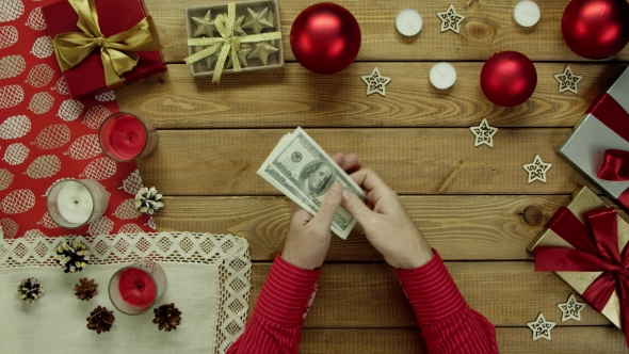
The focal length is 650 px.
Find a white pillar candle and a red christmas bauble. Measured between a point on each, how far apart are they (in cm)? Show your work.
White pillar candle: pixel (75, 203), depth ~ 93.1 cm
Red christmas bauble: pixel (509, 78), depth ~ 88.5 cm
Gap across the image ~ 63.4 cm
Depth gap = 93.1 - 88.5 = 4.6 cm
Distance = sqrt(gap across the image**2 + depth gap**2) = sqrt(63.4**2 + 4.6**2) = 63.6 cm
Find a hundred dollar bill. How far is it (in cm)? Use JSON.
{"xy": [308, 177], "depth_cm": 87.4}
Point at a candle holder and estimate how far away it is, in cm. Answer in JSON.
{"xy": [76, 202], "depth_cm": 93.1}
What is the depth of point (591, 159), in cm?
94.1
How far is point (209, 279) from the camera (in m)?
0.95
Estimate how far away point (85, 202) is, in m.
0.93
